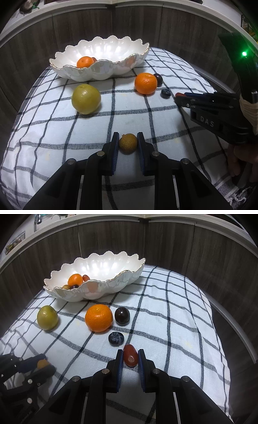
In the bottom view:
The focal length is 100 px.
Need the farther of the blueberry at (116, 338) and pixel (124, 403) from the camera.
blueberry at (116, 338)
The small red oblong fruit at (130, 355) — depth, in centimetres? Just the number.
11.3
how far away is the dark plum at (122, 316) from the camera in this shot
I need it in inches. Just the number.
6.0
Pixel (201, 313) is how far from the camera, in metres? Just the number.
0.176
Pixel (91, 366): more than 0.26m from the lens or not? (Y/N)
N
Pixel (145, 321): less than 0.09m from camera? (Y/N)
N
